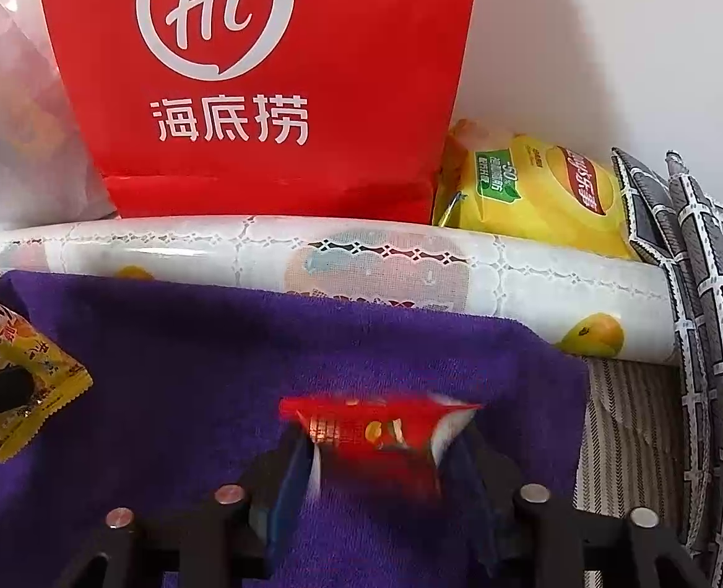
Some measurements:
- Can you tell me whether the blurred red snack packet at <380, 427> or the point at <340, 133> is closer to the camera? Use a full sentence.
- Comparing how far the blurred red snack packet at <380, 427> and the point at <340, 133> are from the camera, the nearer is the blurred red snack packet at <380, 427>.
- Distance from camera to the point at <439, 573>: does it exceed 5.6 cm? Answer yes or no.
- Yes
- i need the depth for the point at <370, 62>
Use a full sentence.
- The point at <370, 62> sits 13.9 cm from the camera.
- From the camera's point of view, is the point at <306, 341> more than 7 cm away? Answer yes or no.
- Yes
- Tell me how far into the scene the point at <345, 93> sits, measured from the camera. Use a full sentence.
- Measured from the camera, the point at <345, 93> is 15.3 cm away.
